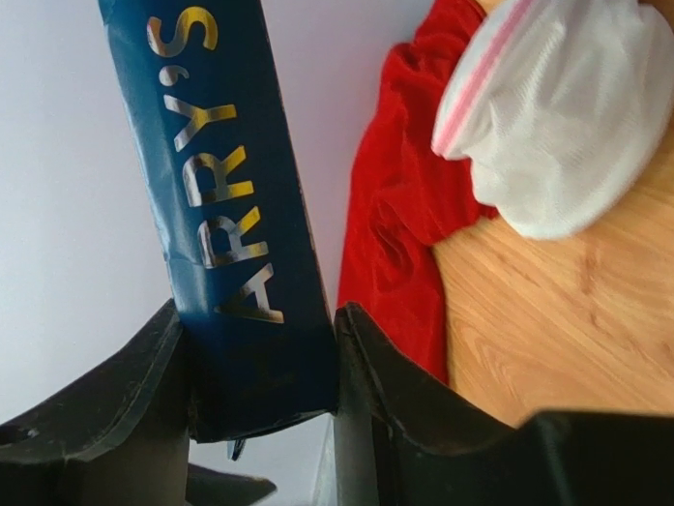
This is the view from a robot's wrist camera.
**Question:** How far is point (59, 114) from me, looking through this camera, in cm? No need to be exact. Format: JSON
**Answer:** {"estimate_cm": 65}

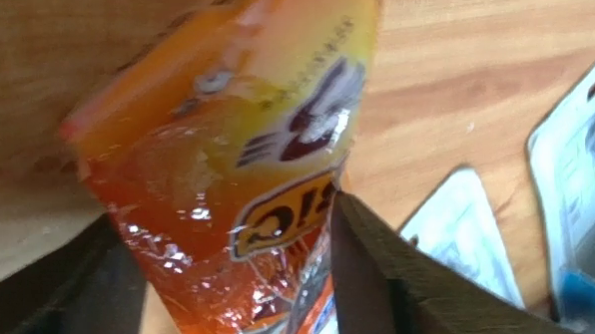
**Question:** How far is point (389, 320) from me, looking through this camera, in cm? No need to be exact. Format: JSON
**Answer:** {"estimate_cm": 9}

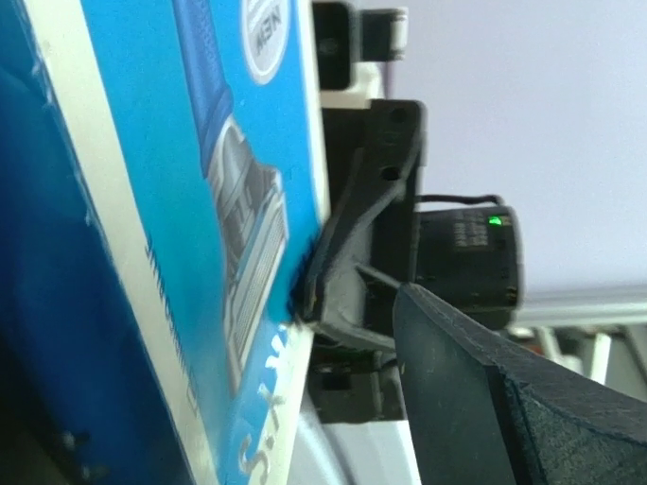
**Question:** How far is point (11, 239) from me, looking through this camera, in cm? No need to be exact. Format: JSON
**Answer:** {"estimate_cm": 6}

